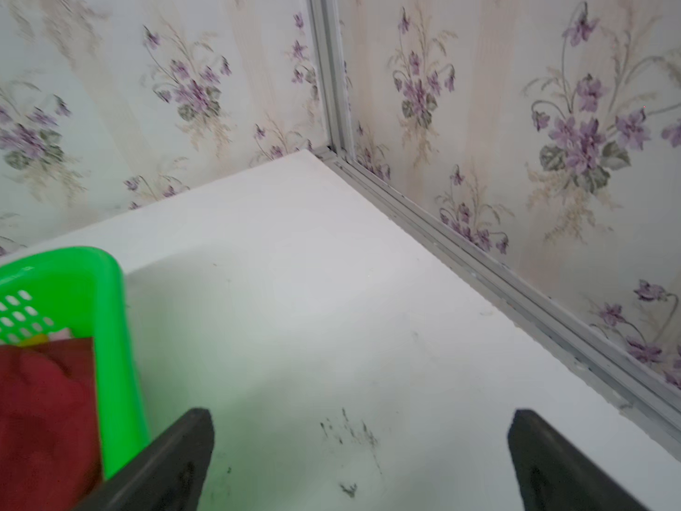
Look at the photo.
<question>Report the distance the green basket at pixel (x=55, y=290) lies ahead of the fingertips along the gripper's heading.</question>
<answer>Roughly 16.0cm ahead of the tips.</answer>
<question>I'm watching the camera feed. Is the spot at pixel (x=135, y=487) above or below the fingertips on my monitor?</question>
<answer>The spot at pixel (x=135, y=487) appears below the fingertips in the photo.</answer>
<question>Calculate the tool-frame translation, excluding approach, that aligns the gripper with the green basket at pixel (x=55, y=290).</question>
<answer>Move 25.9cm left and 6.3cm down.</answer>
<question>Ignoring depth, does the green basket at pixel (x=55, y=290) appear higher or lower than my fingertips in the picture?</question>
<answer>In the picture, the green basket at pixel (x=55, y=290) appears higher than the fingertips.</answer>
